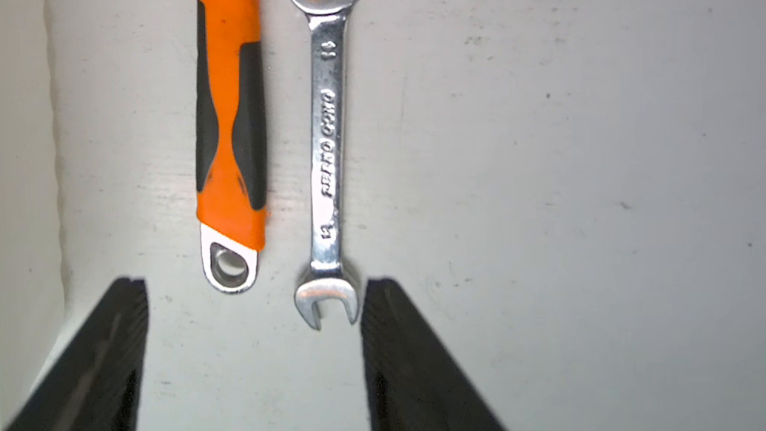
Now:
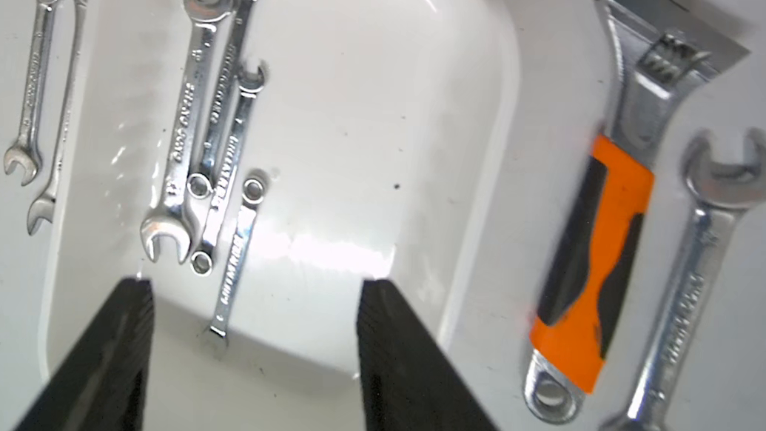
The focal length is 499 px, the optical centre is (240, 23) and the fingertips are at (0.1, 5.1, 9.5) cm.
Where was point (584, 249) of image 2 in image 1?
[207, 98]
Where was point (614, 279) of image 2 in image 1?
[243, 121]
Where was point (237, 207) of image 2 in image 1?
out of view
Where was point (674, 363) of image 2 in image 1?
[334, 192]
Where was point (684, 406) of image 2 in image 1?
[361, 234]
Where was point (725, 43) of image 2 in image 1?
out of view
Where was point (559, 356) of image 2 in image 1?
[217, 221]
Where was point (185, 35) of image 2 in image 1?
out of view
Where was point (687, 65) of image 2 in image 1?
out of view
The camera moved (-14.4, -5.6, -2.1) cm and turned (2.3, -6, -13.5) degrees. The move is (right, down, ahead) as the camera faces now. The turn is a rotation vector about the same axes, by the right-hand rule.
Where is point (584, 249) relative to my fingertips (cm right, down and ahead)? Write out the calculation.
Same point in image 1: (207, 98)
Lens distortion: small
With the camera's turn undone = (207, 98) rotated by (-2.3, 6, 13.5) degrees = (240, 114)
Parallax in x = 240 - 584 = -344 px
Pixels from centre = 240 - 240 = 0 px
Depth = (focal length * move right - pixels from centre * move ahead) / parallax = (499 * (-14.4) - 0 * (-2.1)) / (-344) = (-7185.6 - 0) / (-344) = -7185.6 / (-344) = 20.9 cm
Right of the camera ≈ 14.4 cm
Down from the camera ≈ 8.8 cm
Offset = (right, down, depth) - fingertips = (14.4, 8.8, 20.9) - (0.1, 5.1, 9.5) = (14.3, 3.7, 11.4) cm
Between the fingers? no
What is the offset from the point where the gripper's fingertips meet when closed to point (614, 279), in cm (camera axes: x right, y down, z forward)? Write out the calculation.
Same point in image 1: (243, 121)
Lens distortion: small
With the camera's turn undone = (243, 121) rotated by (-2.3, 6, 13.5) degrees = (270, 146)
Parallax in x = 270 - 614 = -344 px
Pixels from centre = 270 - 240 = 30 px
Depth = (focal length * move right - pixels from centre * move ahead) / parallax = (499 * (-14.4) - 30 * (-2.1)) / (-344) = (-7185.6 - (-63)) / (-344) = -7122.6 / (-344) = 20.7 cm
Right of the camera ≈ 15.5 cm
Down from the camera ≈ 9.9 cm
Offset = (right, down, depth) - fingertips = (15.5, 9.9, 20.7) - (0.1, 5.1, 9.5) = (15.4, 4.8, 11.2) cm
Between the fingers? no
